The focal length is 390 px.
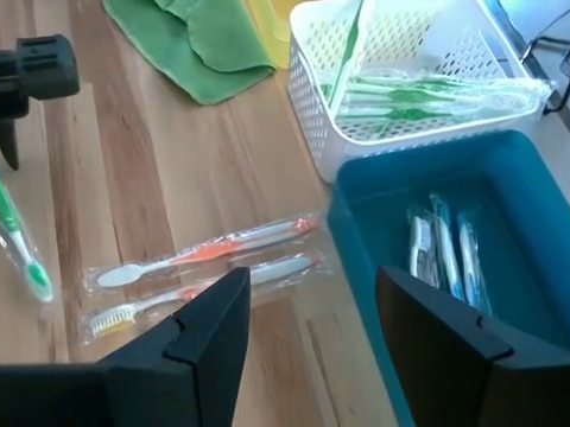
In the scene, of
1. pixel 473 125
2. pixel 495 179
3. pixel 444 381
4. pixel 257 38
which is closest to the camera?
pixel 444 381

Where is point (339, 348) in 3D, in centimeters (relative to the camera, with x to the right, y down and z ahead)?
(4.3, 10.7, 30.5)

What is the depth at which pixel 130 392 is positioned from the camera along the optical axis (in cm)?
3.9

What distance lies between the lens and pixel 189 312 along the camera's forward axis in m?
0.07

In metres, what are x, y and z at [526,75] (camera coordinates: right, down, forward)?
(0.208, -0.119, 0.328)

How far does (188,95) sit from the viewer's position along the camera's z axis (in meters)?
0.38

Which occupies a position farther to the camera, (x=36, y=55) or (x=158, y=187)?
(x=158, y=187)

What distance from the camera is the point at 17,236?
11.82 inches

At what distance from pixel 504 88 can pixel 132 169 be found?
1.052 ft

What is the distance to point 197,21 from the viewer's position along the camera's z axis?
1.311 feet

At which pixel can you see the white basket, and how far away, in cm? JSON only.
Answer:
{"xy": [417, 88], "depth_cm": 33.5}

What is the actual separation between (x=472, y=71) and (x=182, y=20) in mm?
302

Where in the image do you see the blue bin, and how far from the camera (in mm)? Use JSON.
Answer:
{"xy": [567, 285], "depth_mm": 323}

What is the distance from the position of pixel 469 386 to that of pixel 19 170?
14.55 inches

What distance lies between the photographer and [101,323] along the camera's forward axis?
0.28 meters

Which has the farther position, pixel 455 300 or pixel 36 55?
pixel 36 55

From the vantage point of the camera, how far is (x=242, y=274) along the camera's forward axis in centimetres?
9.8

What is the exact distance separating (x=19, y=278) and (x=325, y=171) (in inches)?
10.19

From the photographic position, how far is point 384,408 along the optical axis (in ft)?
0.96
